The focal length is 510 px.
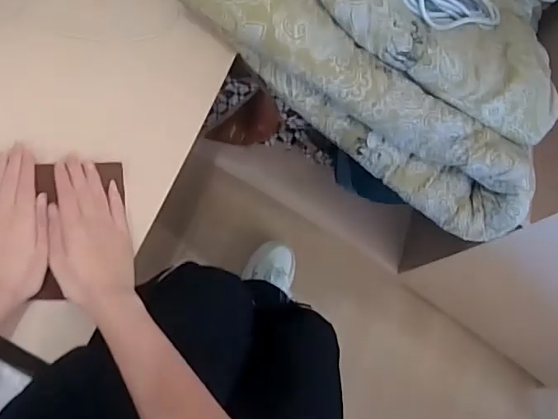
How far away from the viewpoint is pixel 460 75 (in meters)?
0.646

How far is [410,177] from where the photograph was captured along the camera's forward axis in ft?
2.442

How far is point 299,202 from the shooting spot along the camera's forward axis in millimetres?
1140

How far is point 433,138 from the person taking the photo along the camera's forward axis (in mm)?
682

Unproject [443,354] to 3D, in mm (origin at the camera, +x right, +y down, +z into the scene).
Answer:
(450, 352, 1232)

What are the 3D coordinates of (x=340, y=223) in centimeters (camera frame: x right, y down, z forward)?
(14.5, 3.1, 117.2)

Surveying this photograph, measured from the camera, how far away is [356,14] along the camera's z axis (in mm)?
609

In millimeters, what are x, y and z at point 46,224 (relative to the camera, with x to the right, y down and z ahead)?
(-226, 15, 458)

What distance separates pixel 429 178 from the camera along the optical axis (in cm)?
74.3

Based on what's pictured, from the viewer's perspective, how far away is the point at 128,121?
1.752ft

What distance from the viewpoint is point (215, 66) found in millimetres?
621

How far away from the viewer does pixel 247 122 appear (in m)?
0.911
